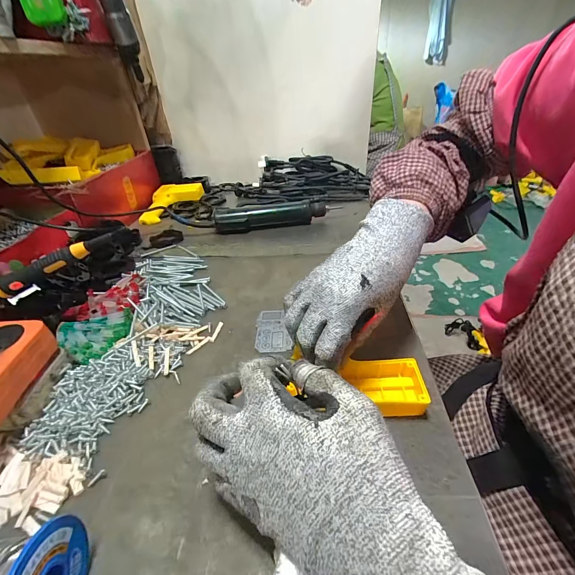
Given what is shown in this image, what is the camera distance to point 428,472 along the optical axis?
0.221m

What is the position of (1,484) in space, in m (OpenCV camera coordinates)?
(-0.215, 0.148, 0.226)

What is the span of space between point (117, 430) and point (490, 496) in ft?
1.214

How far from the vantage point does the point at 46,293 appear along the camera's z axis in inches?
15.05

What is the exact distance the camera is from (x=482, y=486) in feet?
1.023

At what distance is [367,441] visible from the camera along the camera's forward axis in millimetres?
157

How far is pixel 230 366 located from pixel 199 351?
0.042 metres

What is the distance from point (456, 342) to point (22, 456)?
1.440 meters

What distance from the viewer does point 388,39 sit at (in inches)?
75.81

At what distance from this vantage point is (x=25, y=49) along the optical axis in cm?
43.4

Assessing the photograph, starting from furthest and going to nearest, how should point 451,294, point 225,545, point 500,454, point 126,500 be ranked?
point 451,294 → point 500,454 → point 126,500 → point 225,545

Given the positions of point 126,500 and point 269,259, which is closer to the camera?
point 126,500

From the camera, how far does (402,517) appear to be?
0.139 metres

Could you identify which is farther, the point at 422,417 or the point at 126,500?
the point at 422,417

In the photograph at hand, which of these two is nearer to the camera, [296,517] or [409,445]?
[296,517]

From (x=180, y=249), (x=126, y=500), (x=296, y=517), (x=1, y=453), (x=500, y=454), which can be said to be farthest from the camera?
(x=180, y=249)

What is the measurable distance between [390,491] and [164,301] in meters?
0.329

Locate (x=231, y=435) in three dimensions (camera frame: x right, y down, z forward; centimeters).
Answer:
(-3.1, 8.4, 16.9)

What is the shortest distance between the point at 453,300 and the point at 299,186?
3.943ft

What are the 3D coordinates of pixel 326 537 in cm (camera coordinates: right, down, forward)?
(1.8, 11.7, 14.1)

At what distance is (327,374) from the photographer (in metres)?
0.195

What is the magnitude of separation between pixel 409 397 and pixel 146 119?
81.1cm

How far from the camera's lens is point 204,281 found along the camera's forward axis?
0.434m
